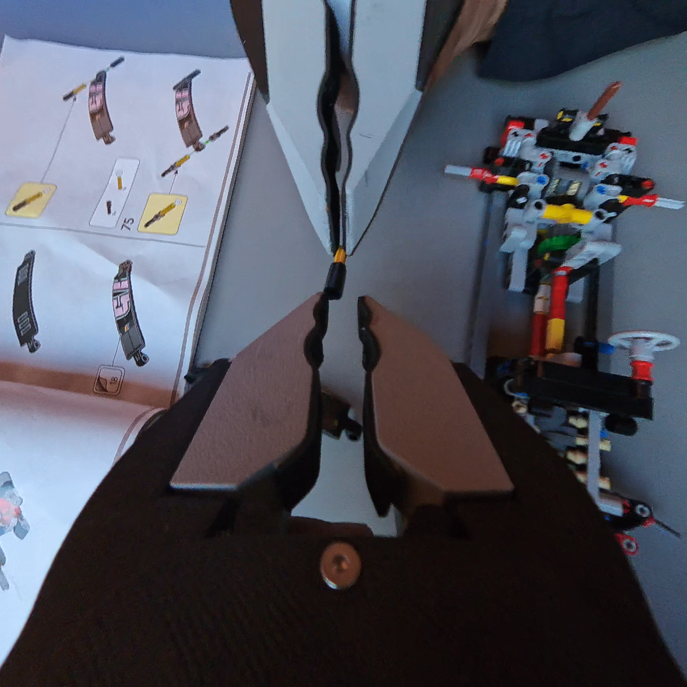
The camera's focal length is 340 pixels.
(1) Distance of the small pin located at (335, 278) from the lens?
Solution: about 5.3 in
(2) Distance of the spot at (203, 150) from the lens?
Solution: about 8.9 in
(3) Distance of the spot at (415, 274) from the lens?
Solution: about 8.1 in
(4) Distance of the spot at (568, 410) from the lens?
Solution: about 6.4 in
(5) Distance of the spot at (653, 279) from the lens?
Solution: about 7.9 in
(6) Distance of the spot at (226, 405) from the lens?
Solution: about 3.2 in
